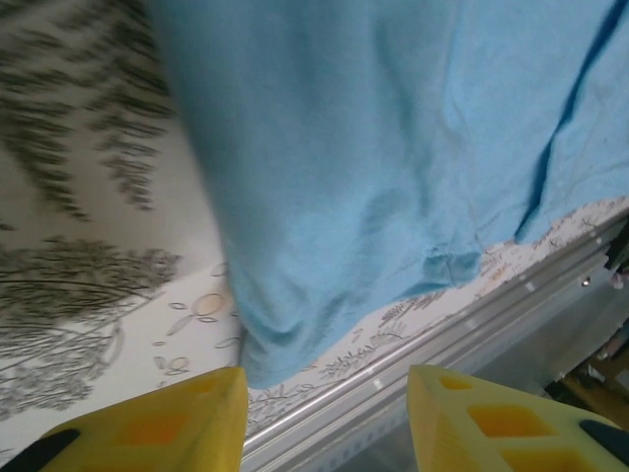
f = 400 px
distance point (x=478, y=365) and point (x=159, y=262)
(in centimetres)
32 centimetres.

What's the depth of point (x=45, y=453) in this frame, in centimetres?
6 centimetres.

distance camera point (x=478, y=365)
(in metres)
0.34 metres.

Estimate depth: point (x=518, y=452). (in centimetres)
6 centimetres.

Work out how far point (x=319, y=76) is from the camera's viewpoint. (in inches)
3 inches.

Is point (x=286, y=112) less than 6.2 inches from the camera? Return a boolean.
True

